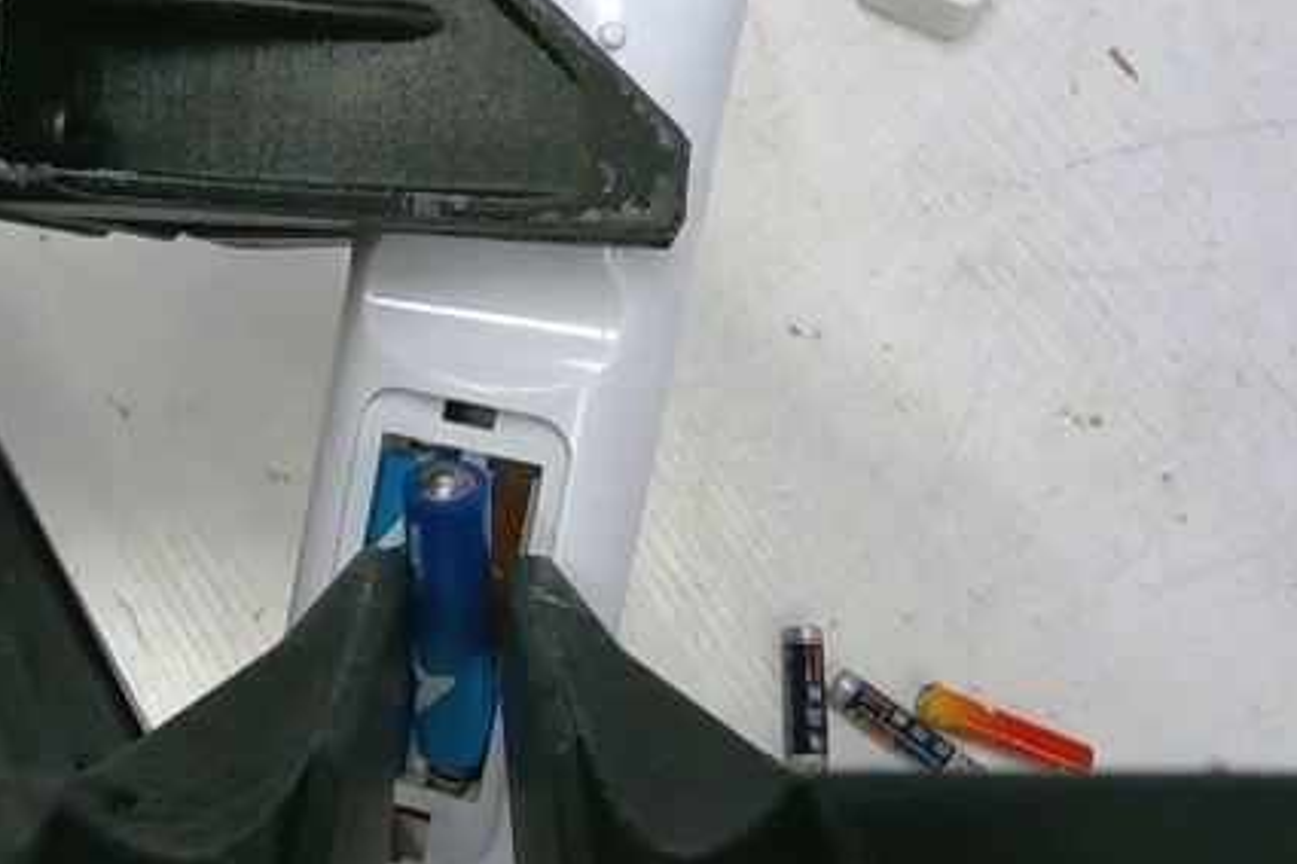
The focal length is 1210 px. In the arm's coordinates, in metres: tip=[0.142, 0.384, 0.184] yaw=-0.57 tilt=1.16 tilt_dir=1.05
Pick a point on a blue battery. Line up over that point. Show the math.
Blue battery: at (453, 590)
Where the gripper would land: (449, 583)
Offset right in the picture ≈ 0.001 m
Offset up in the picture ≈ -0.002 m
Picture right, in the arm's axes = (cos(yaw), sin(yaw)) = (cos(-0.57), sin(-0.57)) = (0.842, -0.540)
Picture up, in the arm's axes = (-sin(yaw), cos(yaw)) = (0.540, 0.842)
Move = offset right × picture right + offset up × picture up = 0.001 × (0.842, -0.540) + (-0.002) × (0.540, 0.842) = (0.000, -0.002) m
Goal = tip + move = (0.142, 0.384) + (0.000, -0.002) = (0.142, 0.382) m
Distance to move = √(0.000² + (-0.002)²) = 0.002 m
Lined up before the move (within 0.02 m)? 0.002 < 0.02, so yes
